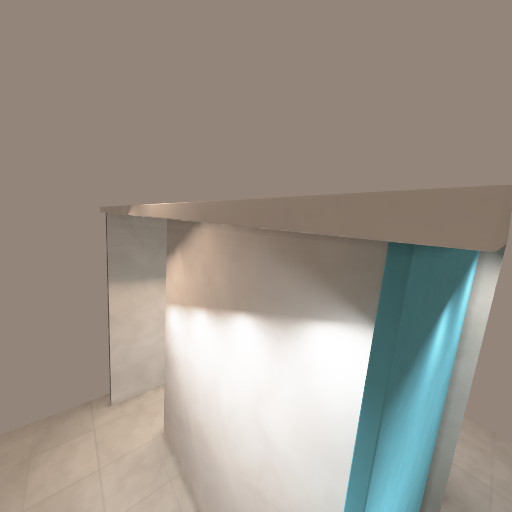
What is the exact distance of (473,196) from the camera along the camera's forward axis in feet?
0.667

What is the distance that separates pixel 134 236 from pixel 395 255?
2809mm

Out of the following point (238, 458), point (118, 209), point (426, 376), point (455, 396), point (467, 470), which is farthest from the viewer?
point (467, 470)

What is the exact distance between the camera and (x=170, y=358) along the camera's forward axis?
2253 millimetres

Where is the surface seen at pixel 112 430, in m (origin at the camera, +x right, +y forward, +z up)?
(-1.634, 2.471, -1.987)

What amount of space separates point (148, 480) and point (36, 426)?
153.9 centimetres

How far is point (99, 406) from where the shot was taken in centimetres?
276.2

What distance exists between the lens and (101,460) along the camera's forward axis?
2165 mm

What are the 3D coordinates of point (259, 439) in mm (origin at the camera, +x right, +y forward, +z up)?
(19, 1199, -1014)

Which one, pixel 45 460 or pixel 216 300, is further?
pixel 45 460

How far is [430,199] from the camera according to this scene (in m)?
0.227

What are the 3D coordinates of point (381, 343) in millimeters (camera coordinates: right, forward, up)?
(290, 501, -202)

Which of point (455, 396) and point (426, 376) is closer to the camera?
point (426, 376)

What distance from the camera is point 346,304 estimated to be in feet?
2.594

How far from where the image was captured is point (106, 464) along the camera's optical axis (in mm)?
2134

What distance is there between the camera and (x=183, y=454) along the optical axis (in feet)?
6.815

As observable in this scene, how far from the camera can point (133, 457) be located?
87.17 inches

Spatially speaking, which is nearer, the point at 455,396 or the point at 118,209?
the point at 118,209

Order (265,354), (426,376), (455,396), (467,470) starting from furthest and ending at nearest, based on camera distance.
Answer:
(467,470)
(455,396)
(265,354)
(426,376)

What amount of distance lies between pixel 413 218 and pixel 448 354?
5.266 feet

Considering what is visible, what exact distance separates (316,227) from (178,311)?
1.971 metres

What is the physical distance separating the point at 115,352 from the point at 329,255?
3015 mm

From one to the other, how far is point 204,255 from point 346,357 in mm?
1139
